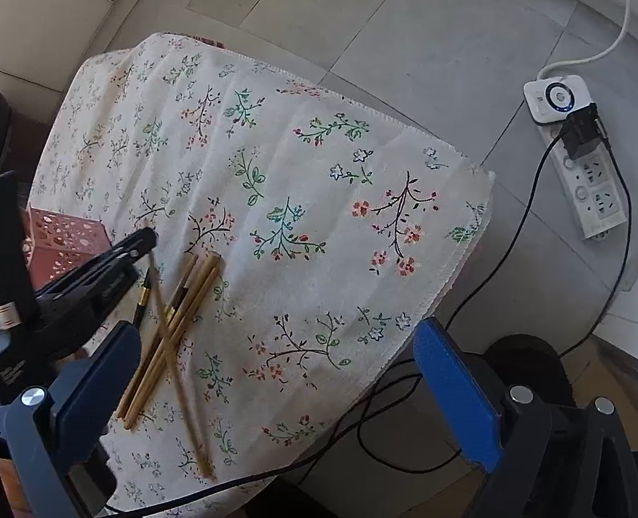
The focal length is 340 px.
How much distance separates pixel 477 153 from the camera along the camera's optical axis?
41.2 centimetres

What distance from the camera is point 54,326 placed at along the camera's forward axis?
5.24 inches

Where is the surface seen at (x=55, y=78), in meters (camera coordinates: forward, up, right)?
(0.836, 0.650, -0.949)

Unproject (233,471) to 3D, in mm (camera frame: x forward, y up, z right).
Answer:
(240, -180, -65)

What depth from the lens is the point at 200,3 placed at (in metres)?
0.693

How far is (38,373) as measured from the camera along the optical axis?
12.2 centimetres

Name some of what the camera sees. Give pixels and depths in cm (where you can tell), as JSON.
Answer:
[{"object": "power strip", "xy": [586, 162]}, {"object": "floral tablecloth", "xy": [284, 207], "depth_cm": 23.2}]

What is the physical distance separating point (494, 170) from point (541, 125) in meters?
0.093

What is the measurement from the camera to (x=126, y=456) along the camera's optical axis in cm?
31.5

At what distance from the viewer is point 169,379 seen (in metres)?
0.281

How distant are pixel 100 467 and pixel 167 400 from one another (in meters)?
0.117

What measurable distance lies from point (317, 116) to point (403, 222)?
0.318 ft

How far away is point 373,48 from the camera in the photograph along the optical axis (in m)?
0.480

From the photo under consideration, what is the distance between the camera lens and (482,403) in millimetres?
72

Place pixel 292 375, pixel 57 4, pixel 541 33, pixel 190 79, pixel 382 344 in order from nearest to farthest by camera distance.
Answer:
pixel 382 344
pixel 292 375
pixel 190 79
pixel 541 33
pixel 57 4

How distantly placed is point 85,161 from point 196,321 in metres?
0.303

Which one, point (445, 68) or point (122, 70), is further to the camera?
point (445, 68)

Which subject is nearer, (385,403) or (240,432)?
(240,432)
